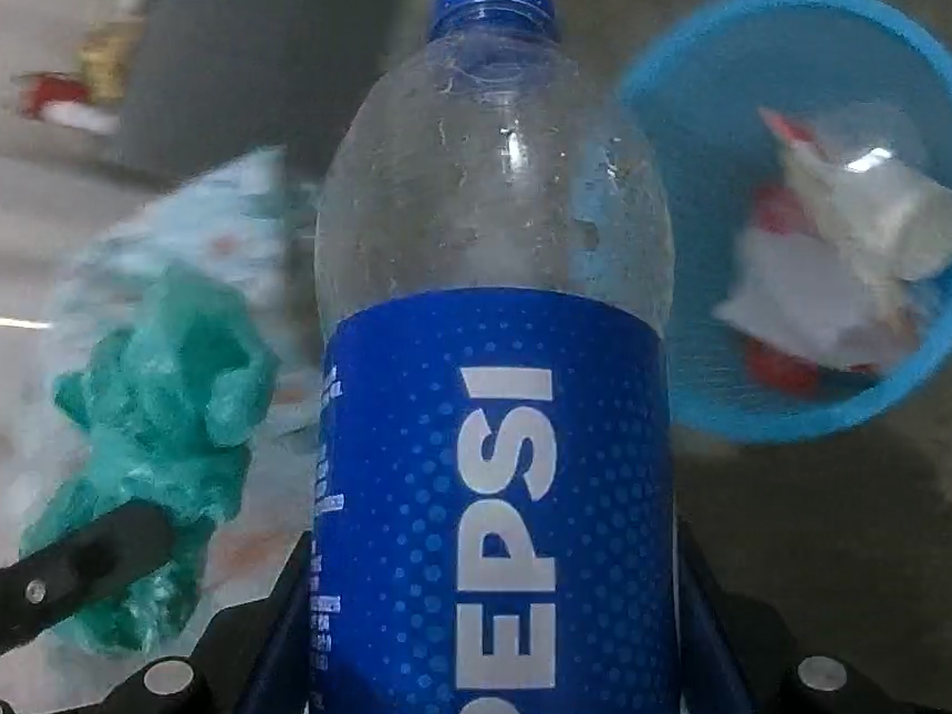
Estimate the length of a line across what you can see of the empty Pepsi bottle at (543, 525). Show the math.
Physical span ≈ 5.4 cm
Edge pixels: (316, 525), (671, 525)
Span in pixels = 671 - 316 = 355 px
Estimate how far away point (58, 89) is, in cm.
87.1
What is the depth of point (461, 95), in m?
0.117
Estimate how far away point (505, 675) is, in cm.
8.3
